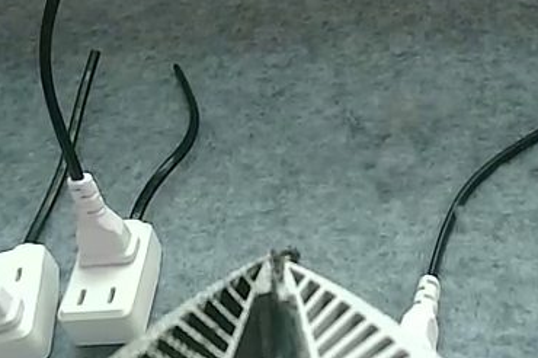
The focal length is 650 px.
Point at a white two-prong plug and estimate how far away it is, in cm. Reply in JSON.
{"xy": [108, 299], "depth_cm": 24.5}
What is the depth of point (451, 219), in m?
0.27
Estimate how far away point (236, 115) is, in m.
0.34
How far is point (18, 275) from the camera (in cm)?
26.5
